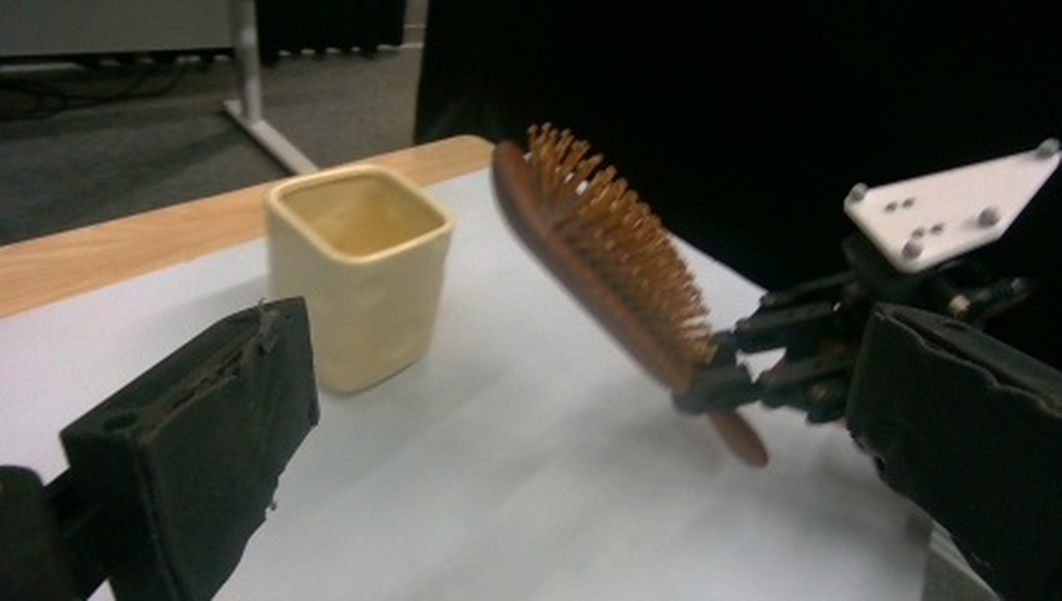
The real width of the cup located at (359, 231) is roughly 9.6 centimeters.
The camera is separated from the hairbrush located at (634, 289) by 21.8 centimeters.
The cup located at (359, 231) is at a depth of 35.4 centimeters.
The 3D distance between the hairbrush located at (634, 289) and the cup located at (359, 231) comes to 20.9 centimeters.
